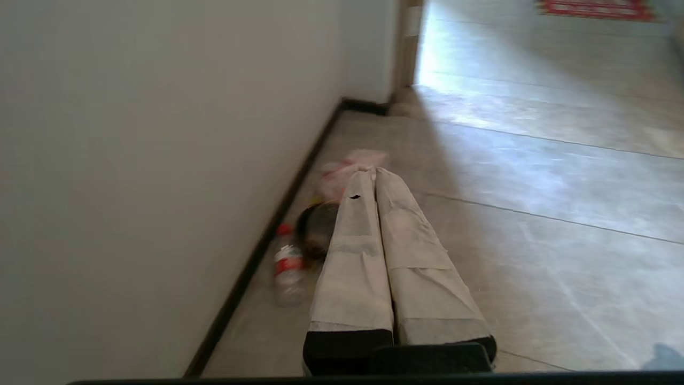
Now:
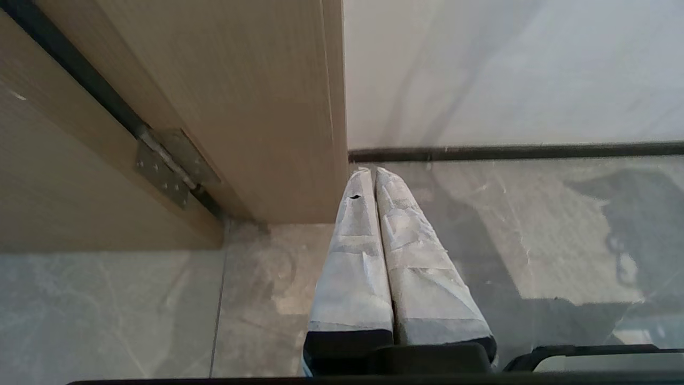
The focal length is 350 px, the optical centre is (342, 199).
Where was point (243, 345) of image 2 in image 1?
out of view
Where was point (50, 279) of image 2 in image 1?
out of view
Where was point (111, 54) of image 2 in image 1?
out of view
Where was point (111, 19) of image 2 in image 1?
out of view
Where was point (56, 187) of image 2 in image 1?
out of view
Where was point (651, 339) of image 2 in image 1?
out of view
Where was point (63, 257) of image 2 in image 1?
out of view
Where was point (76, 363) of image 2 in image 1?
out of view
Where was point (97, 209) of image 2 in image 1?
out of view
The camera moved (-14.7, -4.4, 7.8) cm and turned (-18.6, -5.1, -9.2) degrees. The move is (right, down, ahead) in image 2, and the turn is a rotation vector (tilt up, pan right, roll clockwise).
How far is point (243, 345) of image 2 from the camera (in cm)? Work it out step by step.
Match in image 1: out of view, so can't triangulate
Depth ~ 64.8 cm
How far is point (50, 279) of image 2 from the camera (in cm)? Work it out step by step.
Match in image 1: out of view, so can't triangulate
Depth ~ 71.0 cm
